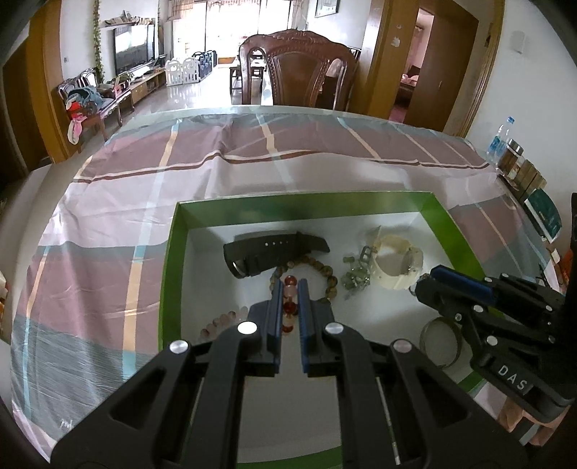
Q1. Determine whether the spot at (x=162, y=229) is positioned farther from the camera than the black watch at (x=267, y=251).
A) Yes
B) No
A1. A

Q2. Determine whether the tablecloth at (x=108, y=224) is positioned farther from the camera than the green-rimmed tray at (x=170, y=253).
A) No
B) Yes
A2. B

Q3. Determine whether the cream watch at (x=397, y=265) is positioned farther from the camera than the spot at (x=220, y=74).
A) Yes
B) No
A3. B

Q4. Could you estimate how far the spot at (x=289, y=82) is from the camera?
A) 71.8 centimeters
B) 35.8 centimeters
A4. A

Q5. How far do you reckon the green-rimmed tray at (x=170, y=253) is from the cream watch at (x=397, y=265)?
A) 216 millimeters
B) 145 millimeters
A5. A

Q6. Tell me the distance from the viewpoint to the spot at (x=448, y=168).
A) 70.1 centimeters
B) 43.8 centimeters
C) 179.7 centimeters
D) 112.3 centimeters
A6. B

